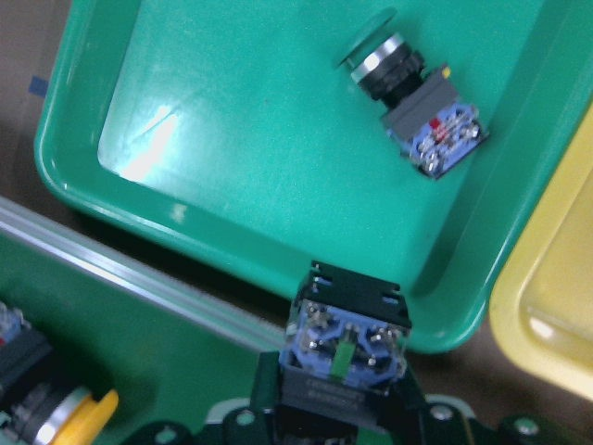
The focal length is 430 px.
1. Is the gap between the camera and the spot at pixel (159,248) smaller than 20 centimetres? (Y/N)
N
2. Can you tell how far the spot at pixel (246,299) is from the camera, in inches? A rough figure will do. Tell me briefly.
Seen from the camera, the spot at pixel (246,299) lies at a depth of 10 inches.
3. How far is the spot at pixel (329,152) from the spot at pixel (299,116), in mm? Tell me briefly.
Between the spot at pixel (329,152) and the spot at pixel (299,116), the distance is 25 millimetres.
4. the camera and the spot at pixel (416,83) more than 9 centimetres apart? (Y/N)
Y
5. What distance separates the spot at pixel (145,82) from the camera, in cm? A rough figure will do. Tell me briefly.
The distance from the camera to the spot at pixel (145,82) is 24 centimetres.
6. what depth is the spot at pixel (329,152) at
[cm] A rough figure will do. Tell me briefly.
The z-distance from the camera to the spot at pixel (329,152) is 24 centimetres.
